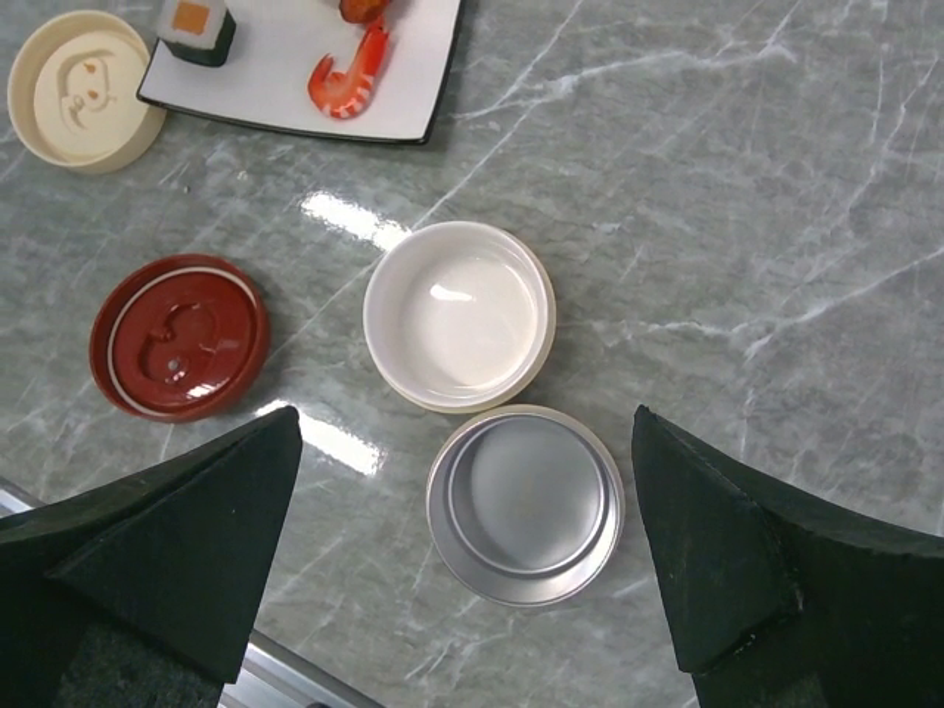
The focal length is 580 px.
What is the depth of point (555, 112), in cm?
39.5
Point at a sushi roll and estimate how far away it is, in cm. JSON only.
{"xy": [198, 28], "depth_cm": 39.3}
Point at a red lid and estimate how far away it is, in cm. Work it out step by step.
Pixel: (179, 347)
Endpoints: (90, 338), (269, 338)
Size in pixels = 269 - 90 = 179 px
True size ≈ 12.1 cm
Distance = focal length · true size / size in pixels = 580 · 12.1 / 179 = 39.2 cm
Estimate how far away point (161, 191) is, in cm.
42.8
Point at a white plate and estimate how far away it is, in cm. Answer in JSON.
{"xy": [460, 316], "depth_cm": 38.0}
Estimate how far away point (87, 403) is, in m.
0.425
